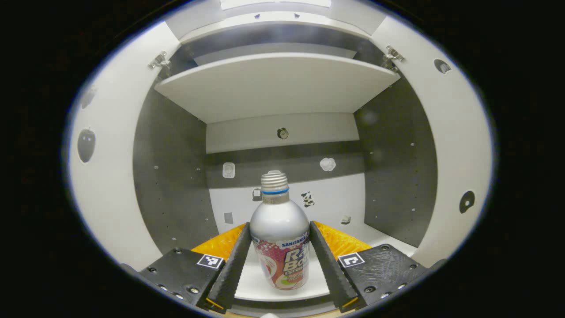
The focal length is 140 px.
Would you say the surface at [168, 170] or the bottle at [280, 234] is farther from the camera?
surface at [168, 170]

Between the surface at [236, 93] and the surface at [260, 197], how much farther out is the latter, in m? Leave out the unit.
0.125

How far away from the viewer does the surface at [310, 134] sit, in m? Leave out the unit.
0.391

